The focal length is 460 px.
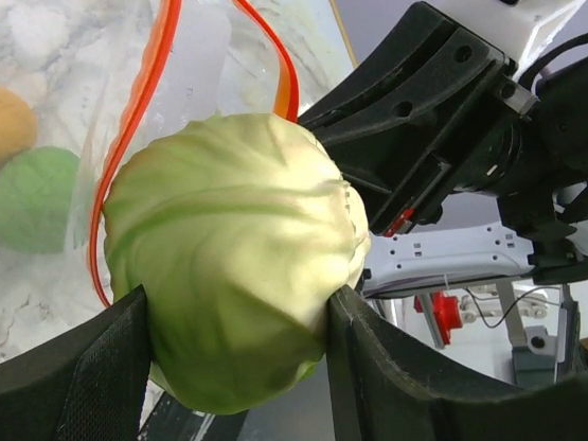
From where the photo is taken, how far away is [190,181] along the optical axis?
128 millimetres

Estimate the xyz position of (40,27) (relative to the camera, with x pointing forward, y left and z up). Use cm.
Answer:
(39.3, 22.4, 17.1)

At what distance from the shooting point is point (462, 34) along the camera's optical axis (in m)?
0.204

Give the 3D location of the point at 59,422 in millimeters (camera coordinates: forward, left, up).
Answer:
(69, 37, -32)

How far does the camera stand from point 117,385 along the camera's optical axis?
97mm

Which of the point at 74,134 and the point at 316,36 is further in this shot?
the point at 316,36

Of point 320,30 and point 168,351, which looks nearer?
point 168,351

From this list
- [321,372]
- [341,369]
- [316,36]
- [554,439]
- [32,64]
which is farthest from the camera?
[321,372]

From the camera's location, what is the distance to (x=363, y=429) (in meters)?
0.090

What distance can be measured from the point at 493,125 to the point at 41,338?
0.333 metres

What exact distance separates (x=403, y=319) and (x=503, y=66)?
1.030m

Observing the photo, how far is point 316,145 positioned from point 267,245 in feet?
0.119

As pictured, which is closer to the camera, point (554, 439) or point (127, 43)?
point (554, 439)

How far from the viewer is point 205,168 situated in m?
0.129

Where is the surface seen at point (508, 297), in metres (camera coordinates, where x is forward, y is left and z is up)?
(0.886, -0.401, -0.146)

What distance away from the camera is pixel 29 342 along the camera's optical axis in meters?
0.322

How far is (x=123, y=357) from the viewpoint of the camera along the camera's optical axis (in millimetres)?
102

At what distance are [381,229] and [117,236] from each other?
0.144m

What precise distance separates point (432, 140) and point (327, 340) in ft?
0.404

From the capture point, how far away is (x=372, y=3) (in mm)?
710

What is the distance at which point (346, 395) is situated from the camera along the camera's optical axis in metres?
0.106

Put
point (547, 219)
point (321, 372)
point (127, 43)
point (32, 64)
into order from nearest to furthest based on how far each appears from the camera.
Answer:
point (547, 219) < point (32, 64) < point (127, 43) < point (321, 372)
